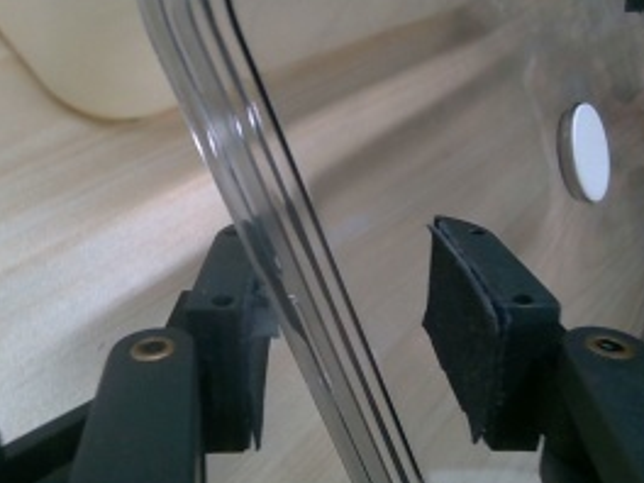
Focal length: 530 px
Where along the depth axis is the point at (164, 267), counting from the camera? Tell me briefly. Around 0.160 metres.
Where along the depth axis is the point at (79, 28), counting from the camera? Tell me briefly. Around 0.140 metres.
Where along the depth axis is the point at (40, 108), counting from the camera? Tell me briefly. Around 0.168 metres.
Where along the depth axis is the point at (52, 35), counting from the camera? Tell me briefly. Around 0.146 metres.
